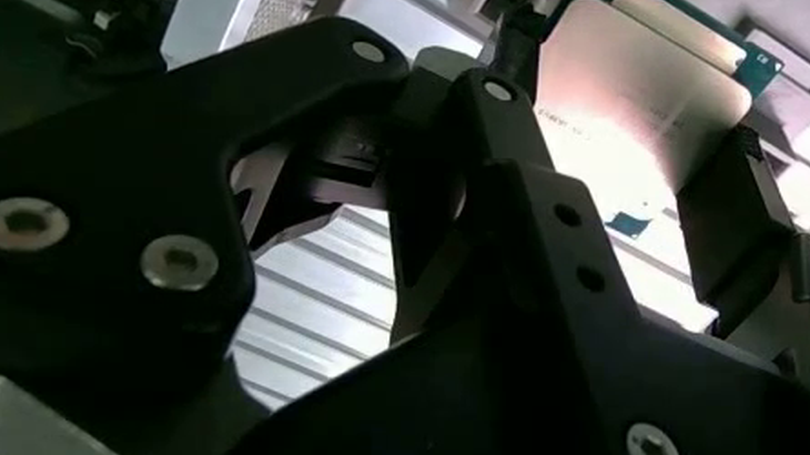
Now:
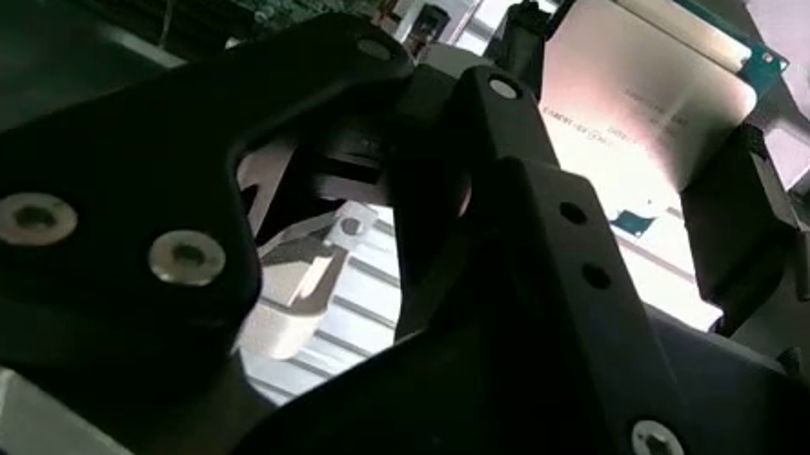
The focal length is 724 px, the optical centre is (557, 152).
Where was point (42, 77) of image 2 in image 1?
out of view
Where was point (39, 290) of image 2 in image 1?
on the gripper
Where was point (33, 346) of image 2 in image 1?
on the gripper
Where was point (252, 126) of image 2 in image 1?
on the gripper
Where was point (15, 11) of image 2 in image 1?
out of view
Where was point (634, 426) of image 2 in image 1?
on the gripper
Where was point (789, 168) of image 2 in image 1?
hidden
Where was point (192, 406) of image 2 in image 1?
on the gripper
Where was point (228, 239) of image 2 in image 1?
on the gripper
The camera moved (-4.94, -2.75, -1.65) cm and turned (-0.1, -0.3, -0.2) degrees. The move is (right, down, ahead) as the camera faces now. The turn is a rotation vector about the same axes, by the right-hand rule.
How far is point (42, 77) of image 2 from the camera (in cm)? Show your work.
Same point in image 1: out of view, so can't triangulate
Estimated depth ≈ 31.6 cm
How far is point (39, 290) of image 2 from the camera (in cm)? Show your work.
Same point in image 1: it moves with the camera, so can't triangulate
Estimated depth ≈ 5.8 cm
